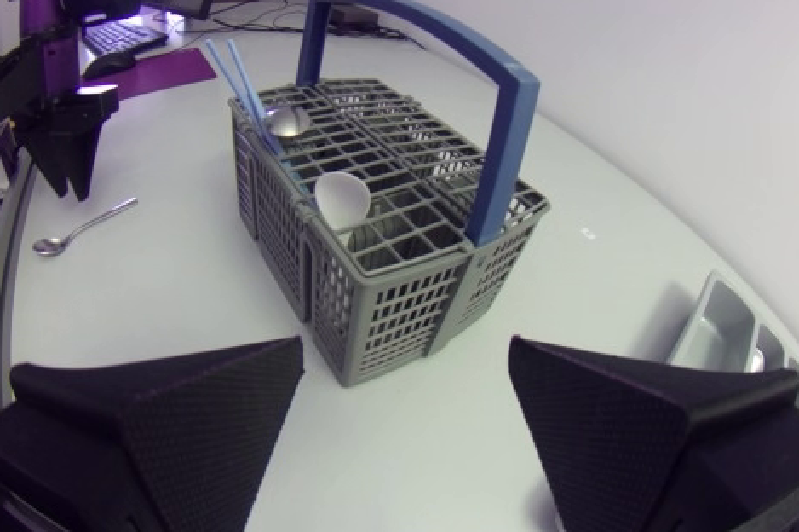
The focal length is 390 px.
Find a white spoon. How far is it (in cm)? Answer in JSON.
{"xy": [343, 200], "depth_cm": 17.9}
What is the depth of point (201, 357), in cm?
6.5
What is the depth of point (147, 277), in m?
0.27
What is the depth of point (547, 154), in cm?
59.4
